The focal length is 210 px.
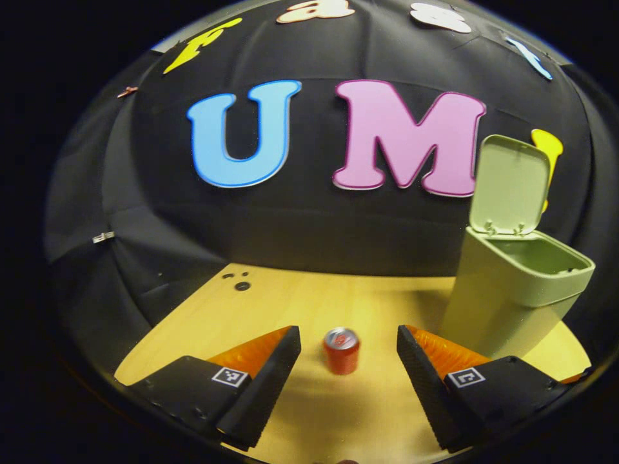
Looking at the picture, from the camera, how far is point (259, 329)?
0.43m

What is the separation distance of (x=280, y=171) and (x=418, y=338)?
0.48 metres

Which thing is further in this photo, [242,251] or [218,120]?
[242,251]

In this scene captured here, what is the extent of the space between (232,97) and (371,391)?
0.80 meters

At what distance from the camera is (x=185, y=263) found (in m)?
0.69

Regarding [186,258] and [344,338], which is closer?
[344,338]

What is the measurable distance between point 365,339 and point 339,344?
0.15m

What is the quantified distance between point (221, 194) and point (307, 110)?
0.34m

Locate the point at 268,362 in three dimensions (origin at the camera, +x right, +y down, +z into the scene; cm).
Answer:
(-2.7, 8.2, 9.3)

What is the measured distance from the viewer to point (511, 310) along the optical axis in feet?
0.40

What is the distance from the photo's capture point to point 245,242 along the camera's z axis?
629 millimetres

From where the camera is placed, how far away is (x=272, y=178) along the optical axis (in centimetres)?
49.8

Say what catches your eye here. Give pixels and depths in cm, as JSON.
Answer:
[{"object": "can", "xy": [342, 350], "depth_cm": 25.7}, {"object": "bin", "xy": [515, 289], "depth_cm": 12.0}]

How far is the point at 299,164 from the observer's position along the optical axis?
0.47 metres

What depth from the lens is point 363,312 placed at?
467mm

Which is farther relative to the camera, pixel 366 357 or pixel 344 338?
pixel 366 357

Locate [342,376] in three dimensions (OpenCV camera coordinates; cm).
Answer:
(4.6, 30.3, 29.0)

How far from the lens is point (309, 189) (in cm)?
49.4
